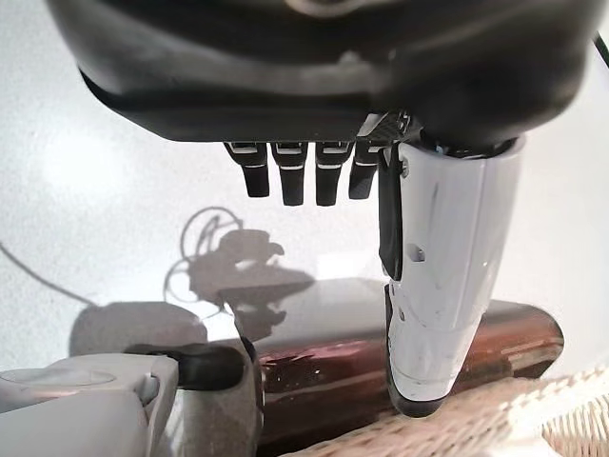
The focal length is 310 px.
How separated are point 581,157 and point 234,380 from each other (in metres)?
0.877

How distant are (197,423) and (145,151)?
0.429 meters

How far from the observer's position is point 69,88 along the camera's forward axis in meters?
0.500

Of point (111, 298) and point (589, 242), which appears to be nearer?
point (111, 298)

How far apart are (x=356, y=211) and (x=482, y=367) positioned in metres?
0.396

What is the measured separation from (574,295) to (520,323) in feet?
1.872

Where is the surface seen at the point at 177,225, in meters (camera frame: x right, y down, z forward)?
(-0.216, 0.000, 0.501)

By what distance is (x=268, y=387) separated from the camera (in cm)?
17.2

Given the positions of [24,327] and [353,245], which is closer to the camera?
[24,327]

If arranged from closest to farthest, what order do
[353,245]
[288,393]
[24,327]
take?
1. [288,393]
2. [24,327]
3. [353,245]

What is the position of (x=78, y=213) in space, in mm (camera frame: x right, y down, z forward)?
(-348, -17, 463)

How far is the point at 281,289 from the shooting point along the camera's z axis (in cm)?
52.5

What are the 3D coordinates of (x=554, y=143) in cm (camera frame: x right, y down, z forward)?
(55.2, -18.5, 69.3)

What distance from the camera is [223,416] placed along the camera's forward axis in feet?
1.520

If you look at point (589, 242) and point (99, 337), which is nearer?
point (99, 337)

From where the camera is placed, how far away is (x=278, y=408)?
17.1 centimetres

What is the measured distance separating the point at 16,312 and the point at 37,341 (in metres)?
0.048

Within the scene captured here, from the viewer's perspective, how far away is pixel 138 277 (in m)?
0.469

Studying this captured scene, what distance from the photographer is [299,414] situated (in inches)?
6.82

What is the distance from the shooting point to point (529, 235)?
64.1 centimetres

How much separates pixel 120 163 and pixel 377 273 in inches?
18.87

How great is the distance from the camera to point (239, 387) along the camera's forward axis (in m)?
0.474

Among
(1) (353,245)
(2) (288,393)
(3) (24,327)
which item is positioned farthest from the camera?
(1) (353,245)
